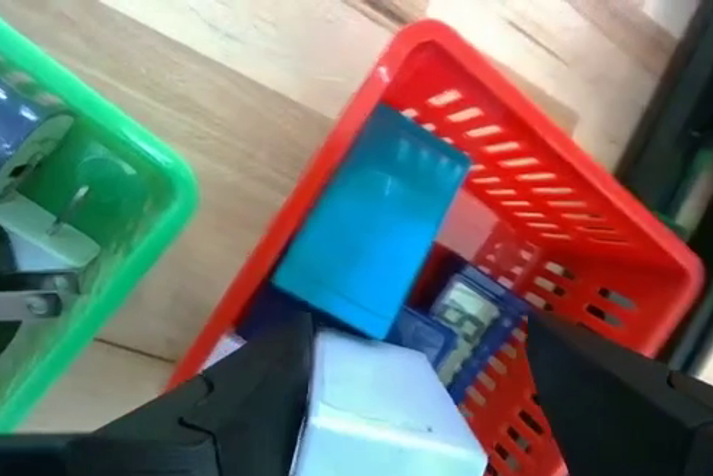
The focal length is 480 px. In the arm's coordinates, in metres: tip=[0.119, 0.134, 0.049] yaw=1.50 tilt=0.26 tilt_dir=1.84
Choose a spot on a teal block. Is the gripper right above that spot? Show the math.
Teal block: at (376, 217)
Spot straight below the gripper: (404, 300)
Offset right in the image: about -0.007 m
Offset up in the image: about 0.023 m
Image right, in the arm's axes = (cos(yaw), sin(yaw)) = (cos(1.50), sin(1.50)) = (0.071, 0.997)
Image up, in the arm's axes = (-sin(yaw), cos(yaw)) = (-0.997, 0.071)
Move = offset right * image right + offset up * image up = -0.007 * (0.071, 0.997) + 0.023 * (-0.997, 0.071) = (-0.023, -0.005) m
Goal = tip + move = (0.119, 0.134) + (-0.023, -0.005) = (0.096, 0.129) m
Distance to move = sqrt((-0.023)^2 + (-0.005)^2) = 0.024 m
Lined up (within 0.02 m)? 0.024 >= 0.02, so no
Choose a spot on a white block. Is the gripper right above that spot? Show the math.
White block: at (382, 426)
Spot straight below the gripper: (404, 300)
Offset right in the image: about -0.018 m
Offset up in the image: about -0.002 m
Image right, in the arm's axes = (cos(yaw), sin(yaw)) = (cos(1.50), sin(1.50)) = (0.071, 0.997)
Image up, in the arm's axes = (-sin(yaw), cos(yaw)) = (-0.997, 0.071)
Move = offset right * image right + offset up * image up = -0.018 * (0.071, 0.997) + (-0.002) * (-0.997, 0.071) = (0.001, -0.018) m
Goal = tip + move = (0.119, 0.134) + (0.001, -0.018) = (0.120, 0.116) m
Distance to move = sqrt(0.001^2 + (-0.018)^2) = 0.018 m
Lined up (within 0.02 m)? 0.018 < 0.02, so yes
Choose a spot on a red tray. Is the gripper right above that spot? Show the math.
Red tray: at (563, 190)
Spot straight below the gripper: (404, 300)
Offset right in the image: about 0.047 m
Offset up in the image: about 0.030 m
Image right, in the arm's axes = (cos(yaw), sin(yaw)) = (cos(1.50), sin(1.50)) = (0.071, 0.997)
Image up, in the arm's axes = (-sin(yaw), cos(yaw)) = (-0.997, 0.071)
Move = offset right * image right + offset up * image up = 0.047 * (0.071, 0.997) + 0.030 * (-0.997, 0.071) = (-0.027, 0.049) m
Goal = tip + move = (0.119, 0.134) + (-0.027, 0.049) = (0.092, 0.183) m
Distance to move = sqrt((-0.027)^2 + 0.049^2) = 0.056 m
Lined up (within 0.02 m)? 0.056 >= 0.02, so no
